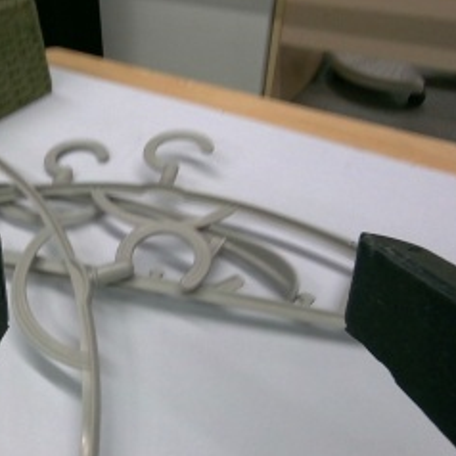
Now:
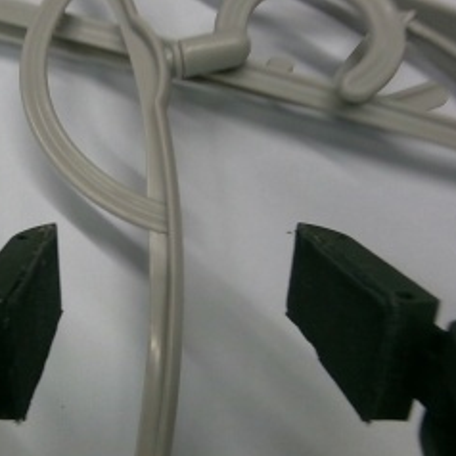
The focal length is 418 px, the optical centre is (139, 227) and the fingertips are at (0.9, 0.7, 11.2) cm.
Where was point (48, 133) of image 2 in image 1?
[26, 321]
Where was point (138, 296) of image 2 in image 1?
[78, 412]
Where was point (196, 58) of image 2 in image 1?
[104, 275]
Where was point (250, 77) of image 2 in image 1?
[139, 282]
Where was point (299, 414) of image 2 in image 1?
out of view
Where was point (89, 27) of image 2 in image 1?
[49, 262]
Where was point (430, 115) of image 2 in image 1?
[235, 293]
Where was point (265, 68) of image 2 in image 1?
[146, 276]
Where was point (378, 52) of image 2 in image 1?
[198, 263]
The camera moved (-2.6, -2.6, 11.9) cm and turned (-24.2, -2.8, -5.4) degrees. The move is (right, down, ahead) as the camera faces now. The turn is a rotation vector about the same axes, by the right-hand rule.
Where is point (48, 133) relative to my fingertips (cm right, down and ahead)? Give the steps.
In image 1: (26, 321)
Lens distortion: small
With the camera's turn undone = (26, 321) rotated by (24.2, 2.8, 5.4) degrees = (48, 132)
Shift in y = 132 - 133 = -1 px, too small to triangulate
Depth ~ 14.3 cm
Right of the camera = (x - centre x) * depth / focal length = (48 - 139) * 14.3 / 418 = -3.1 cm
Down from the camera = (y - centre y) * depth / focal length = (133 - 227) * 14.3 / 418 = -3.2 cm
From the fingertips = (right, down, depth) - fingertips = (-3.1, -3.2, 14.3) - (0.9, 0.7, 11.2) = (-4.0, -3.9, 3.1) cm
Between the fingers? no
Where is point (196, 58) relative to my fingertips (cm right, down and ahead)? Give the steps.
In image 1: (104, 275)
Lens distortion: small
With the camera's turn undone = (104, 275) rotated by (24.2, 2.8, 5.4) degrees = (128, 92)
Shift in x = 128 - 196 = -68 px
Pixels from centre = 128 - 139 = -11 px
Depth = (focal length * move right - pixels from centre * move ahead) / shift = (418 * (-2.6) - (-11) * 11.9) / (-68) = (-1086.8 - (-130.9)) / (-68) = -955.9 / (-68) = 14.1 cm
Right of the camera = (x - centre x) * depth / focal length = (196 - 139) * 14.1 / 418 = 1.9 cm
Down from the camera = (y - centre y) * depth / focal length = (58 - 227) * 14.1 / 418 = -5.7 cm
From the fingertips = (right, down, depth) - fingertips = (1.9, -5.7, 14.1) - (0.9, 0.7, 11.2) = (1.0, -6.4, 2.9) cm
Between the fingers? no
